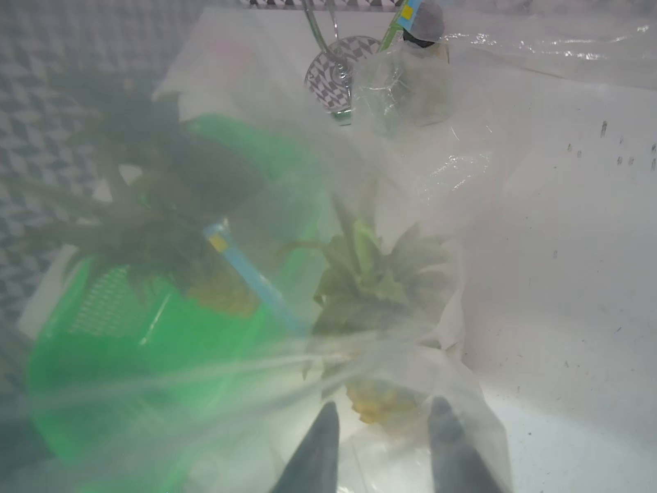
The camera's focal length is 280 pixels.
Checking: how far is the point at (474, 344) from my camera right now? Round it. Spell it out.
Twenty-six centimetres

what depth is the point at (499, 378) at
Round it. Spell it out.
Twenty-four centimetres

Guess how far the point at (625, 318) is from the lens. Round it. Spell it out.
Twenty-one centimetres

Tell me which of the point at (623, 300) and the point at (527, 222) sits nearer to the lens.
The point at (623, 300)

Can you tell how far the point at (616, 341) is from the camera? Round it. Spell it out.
Twenty-one centimetres

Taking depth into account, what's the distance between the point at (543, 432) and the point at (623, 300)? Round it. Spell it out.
Thirteen centimetres

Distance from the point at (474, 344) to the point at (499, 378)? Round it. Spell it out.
Three centimetres

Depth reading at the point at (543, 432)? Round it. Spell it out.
Twenty-two centimetres

